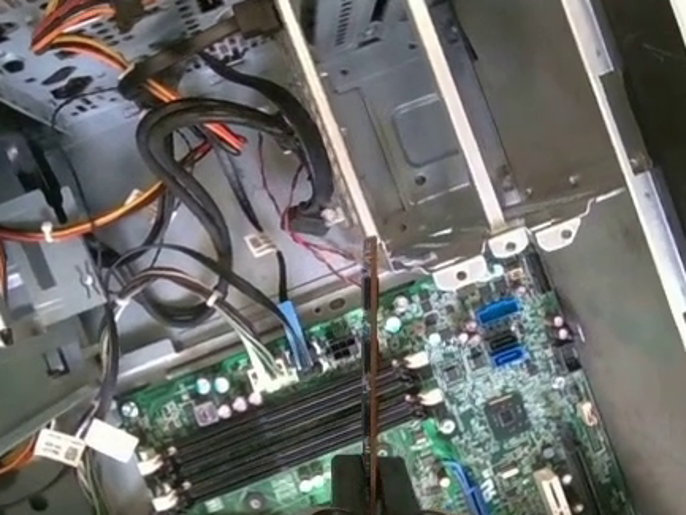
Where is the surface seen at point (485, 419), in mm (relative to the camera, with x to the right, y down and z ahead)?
(79, 89, 344)

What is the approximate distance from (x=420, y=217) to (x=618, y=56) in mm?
175

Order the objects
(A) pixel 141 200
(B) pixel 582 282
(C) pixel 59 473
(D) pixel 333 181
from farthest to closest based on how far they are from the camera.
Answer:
(C) pixel 59 473 > (B) pixel 582 282 > (A) pixel 141 200 > (D) pixel 333 181

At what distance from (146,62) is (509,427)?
260 millimetres

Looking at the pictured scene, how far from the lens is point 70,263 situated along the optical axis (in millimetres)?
287

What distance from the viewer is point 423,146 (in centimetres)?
35.6

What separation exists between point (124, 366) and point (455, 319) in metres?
0.182

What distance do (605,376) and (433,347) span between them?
0.090 metres

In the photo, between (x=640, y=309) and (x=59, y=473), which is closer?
(x=640, y=309)

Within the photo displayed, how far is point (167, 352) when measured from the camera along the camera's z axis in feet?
1.106

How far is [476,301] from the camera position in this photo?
0.342 m

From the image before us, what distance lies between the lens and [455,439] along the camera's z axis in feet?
1.128

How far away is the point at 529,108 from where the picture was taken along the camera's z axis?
291 millimetres

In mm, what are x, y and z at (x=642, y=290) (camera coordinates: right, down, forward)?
(124, 14, 261)

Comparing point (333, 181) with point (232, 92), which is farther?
point (232, 92)

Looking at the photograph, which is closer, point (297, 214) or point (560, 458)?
point (297, 214)

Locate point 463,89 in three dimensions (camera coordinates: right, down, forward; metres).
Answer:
(0.067, -0.094, 0.356)

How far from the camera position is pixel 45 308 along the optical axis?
0.287 metres

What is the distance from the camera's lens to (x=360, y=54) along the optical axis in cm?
35.0

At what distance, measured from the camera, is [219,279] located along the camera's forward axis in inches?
12.84

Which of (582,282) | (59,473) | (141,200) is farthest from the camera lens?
(59,473)

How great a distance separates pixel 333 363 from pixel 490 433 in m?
0.096

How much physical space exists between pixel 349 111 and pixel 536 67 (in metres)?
0.120
